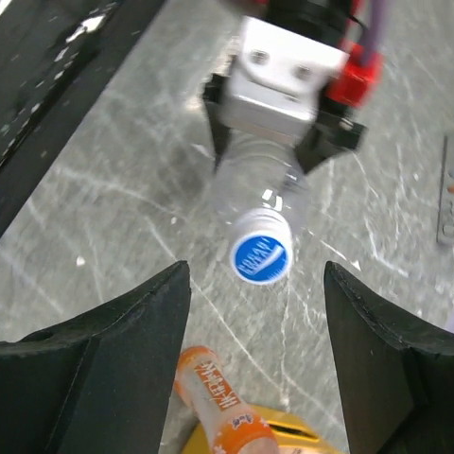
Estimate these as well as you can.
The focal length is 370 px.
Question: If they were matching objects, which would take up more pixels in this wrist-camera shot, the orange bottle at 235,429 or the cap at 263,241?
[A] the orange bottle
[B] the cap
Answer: B

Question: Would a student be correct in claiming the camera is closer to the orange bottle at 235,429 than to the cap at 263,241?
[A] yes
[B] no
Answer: B

